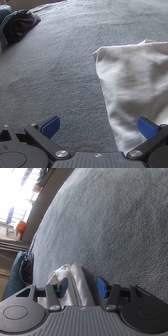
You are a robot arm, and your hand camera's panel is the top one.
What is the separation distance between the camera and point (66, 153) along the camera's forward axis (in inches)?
2.42

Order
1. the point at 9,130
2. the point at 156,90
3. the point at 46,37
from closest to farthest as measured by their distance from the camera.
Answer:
1. the point at 9,130
2. the point at 156,90
3. the point at 46,37

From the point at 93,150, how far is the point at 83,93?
9.3 cm

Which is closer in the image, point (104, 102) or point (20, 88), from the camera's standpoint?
point (104, 102)

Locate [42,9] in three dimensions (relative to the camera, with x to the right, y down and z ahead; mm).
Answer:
(-282, -478, 672)

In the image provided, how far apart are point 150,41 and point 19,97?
1.008 feet

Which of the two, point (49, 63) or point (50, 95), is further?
point (49, 63)

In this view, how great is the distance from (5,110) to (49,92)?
0.103 meters

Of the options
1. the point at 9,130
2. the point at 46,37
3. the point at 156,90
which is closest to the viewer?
the point at 9,130

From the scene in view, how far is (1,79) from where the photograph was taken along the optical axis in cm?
27.5

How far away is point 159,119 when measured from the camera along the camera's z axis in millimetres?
137

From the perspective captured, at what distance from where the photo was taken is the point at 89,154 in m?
0.061

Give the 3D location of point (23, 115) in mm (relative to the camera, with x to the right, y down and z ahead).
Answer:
(-108, 54, 197)

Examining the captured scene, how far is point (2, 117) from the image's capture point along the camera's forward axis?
201 mm

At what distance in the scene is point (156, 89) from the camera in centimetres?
16.4

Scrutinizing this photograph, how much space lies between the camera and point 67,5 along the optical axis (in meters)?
0.611

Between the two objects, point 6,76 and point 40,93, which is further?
point 6,76

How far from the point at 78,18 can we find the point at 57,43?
0.601ft

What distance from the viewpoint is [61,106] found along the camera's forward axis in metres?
0.197

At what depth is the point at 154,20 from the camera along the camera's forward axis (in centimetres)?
37.1

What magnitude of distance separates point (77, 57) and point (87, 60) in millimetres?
25

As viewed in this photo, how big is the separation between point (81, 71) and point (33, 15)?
465mm

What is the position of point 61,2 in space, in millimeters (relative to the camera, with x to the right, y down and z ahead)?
(-170, -547, 707)
